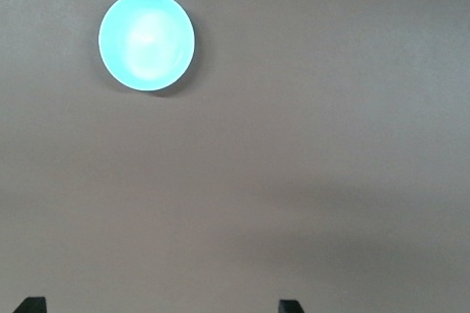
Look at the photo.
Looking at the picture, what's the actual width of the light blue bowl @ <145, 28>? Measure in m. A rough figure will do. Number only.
0.12
